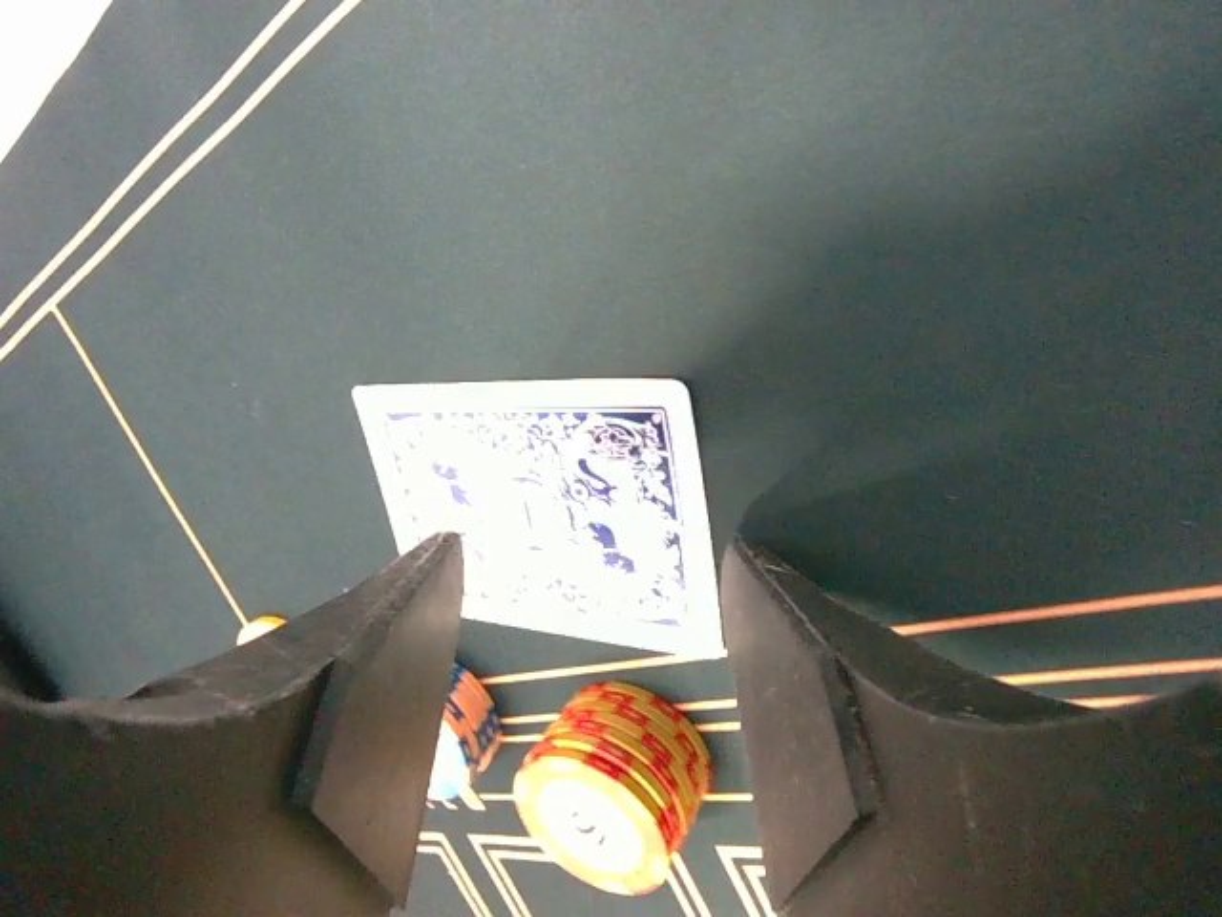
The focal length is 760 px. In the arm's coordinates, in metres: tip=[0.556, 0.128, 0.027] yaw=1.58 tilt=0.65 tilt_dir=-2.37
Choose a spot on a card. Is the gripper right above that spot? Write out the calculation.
Card: at (566, 482)
Spot straight below the gripper: (623, 520)
Gap right in the picture: about -0.014 m
Gap up in the picture: about 0.006 m
Picture right, in the arm's axes = (cos(yaw), sin(yaw)) = (cos(1.58), sin(1.58)) = (-0.009, 1.000)
Picture up, in the arm's axes = (-sin(yaw), cos(yaw)) = (-1.000, -0.009)
Move = gap right * picture right + gap up * picture up = -0.014 * (-0.009, 1.000) + 0.006 * (-1.000, -0.009) = (-0.006, -0.014) m
New position = tip + move = (0.556, 0.128) + (-0.006, -0.014) = (0.550, 0.114) m
Distance to move = sqrt((-0.006)^2 + (-0.014)^2) = 0.015 m
Lined up (within 0.02 m)? 0.015 < 0.02, so yes
